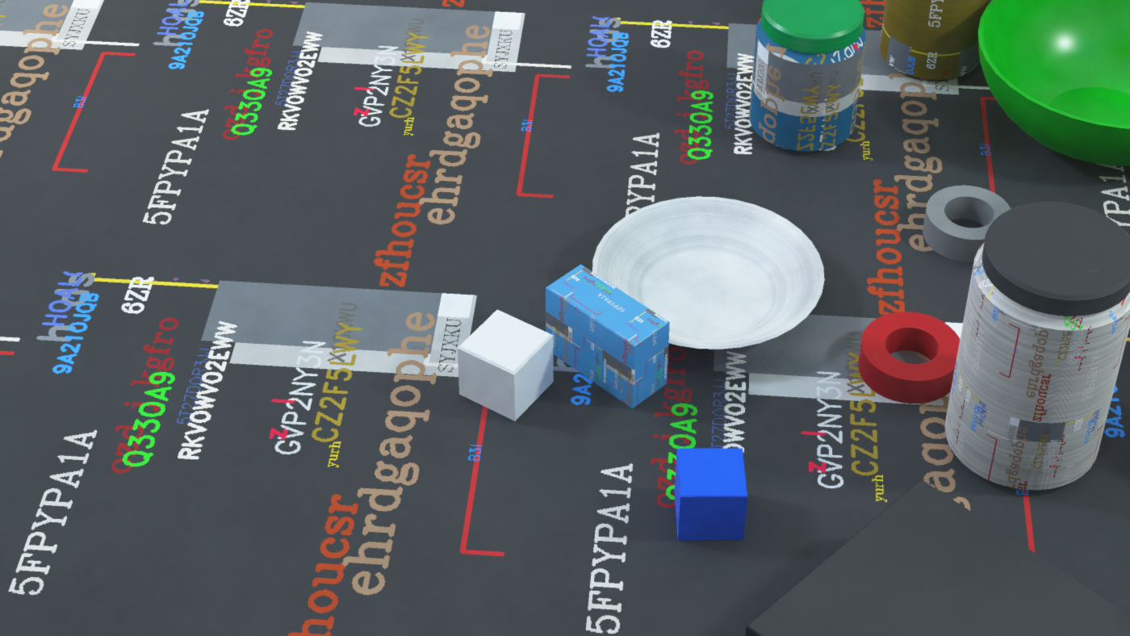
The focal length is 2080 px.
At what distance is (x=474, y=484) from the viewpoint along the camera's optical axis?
118.9 cm

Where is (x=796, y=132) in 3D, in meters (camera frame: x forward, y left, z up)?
(1.400, -0.156, 0.125)

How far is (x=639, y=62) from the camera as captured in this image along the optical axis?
1.494m

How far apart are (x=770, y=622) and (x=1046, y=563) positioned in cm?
15.1

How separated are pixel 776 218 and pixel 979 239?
5.09 inches

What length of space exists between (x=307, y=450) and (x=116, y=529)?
4.64 inches

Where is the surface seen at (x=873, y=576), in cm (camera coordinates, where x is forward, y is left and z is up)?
(107.3, -15.9, -13.3)

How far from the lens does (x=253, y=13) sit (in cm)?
153.9

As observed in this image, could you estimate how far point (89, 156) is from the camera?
1412 millimetres

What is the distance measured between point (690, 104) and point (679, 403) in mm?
297

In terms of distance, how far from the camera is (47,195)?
138.1 centimetres

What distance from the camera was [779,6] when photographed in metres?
1.375

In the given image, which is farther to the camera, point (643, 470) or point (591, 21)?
point (591, 21)

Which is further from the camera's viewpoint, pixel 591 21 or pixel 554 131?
pixel 591 21

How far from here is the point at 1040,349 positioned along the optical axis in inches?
43.61

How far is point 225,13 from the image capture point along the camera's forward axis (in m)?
1.539

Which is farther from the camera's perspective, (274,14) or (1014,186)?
(274,14)
